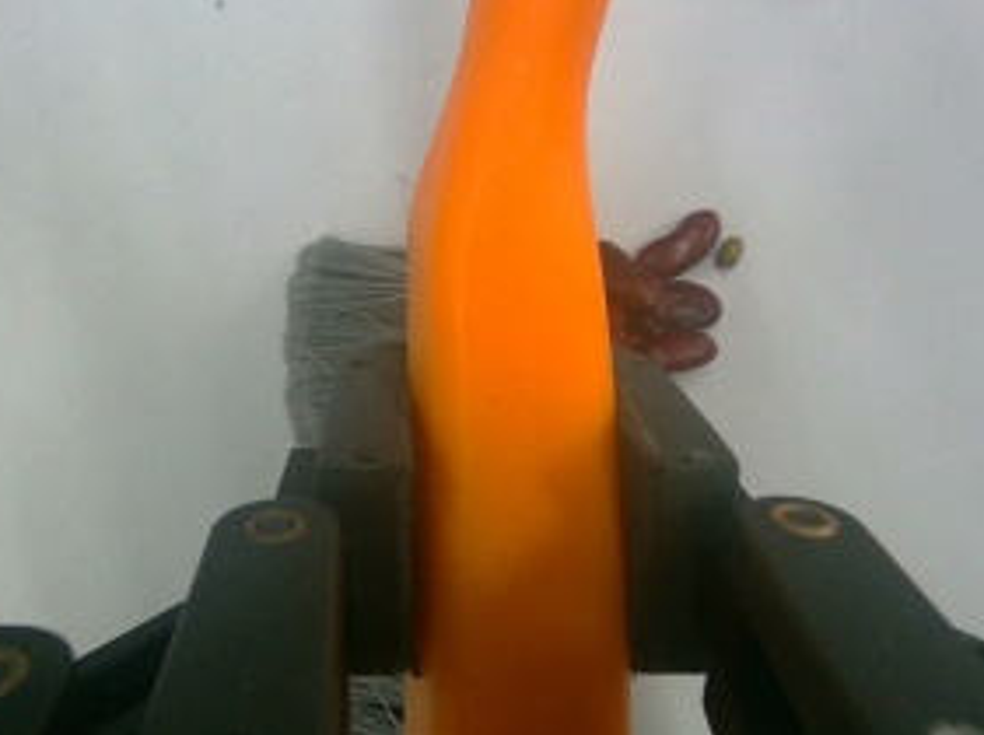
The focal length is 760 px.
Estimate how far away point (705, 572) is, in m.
0.077
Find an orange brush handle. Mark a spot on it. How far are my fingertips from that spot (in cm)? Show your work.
Where the fingertips would meet: at (496, 460), depth ≈ 11.2 cm
Orange brush handle: at (516, 694), depth ≈ 7.9 cm
Ahead = object depth - fingertip depth = 7.9 - 11.2 = -3.3 cm
Right of the fingertips ≈ -0.1 cm
Down from the fingertips ≈ 2.2 cm
Total distance = √(ahead² + right² + down²) = √((-3.3)² + (-0.1)² + 2.2²) = 4.0 cm
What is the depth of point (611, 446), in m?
0.084
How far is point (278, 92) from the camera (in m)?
0.154
